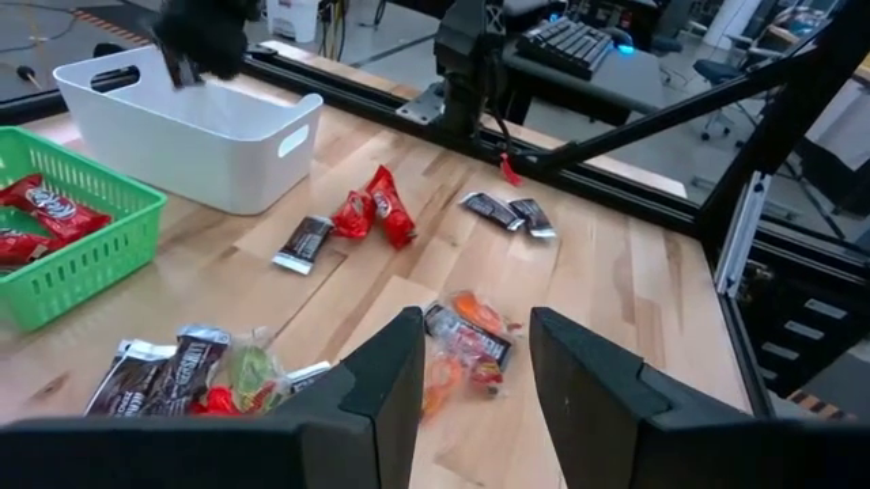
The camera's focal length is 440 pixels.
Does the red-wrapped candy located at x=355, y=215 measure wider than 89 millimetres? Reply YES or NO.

NO

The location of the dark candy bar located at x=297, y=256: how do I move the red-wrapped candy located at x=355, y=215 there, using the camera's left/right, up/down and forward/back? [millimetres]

left: 42; down: 37; back: 38

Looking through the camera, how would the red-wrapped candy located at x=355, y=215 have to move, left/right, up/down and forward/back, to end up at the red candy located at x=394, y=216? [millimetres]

right: 35; down: 0; forward: 15

